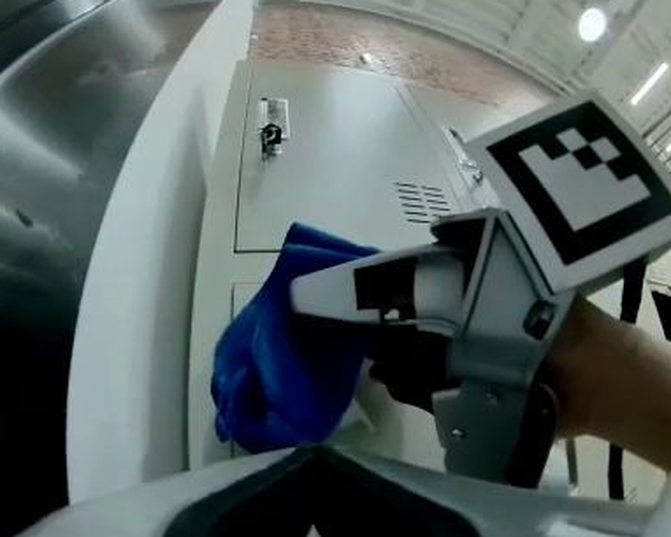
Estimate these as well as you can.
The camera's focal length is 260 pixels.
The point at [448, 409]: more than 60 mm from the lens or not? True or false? True.
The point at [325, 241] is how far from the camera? 168 mm.
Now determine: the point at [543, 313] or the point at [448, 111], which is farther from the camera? The point at [448, 111].
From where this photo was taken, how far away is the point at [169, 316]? 182 mm.
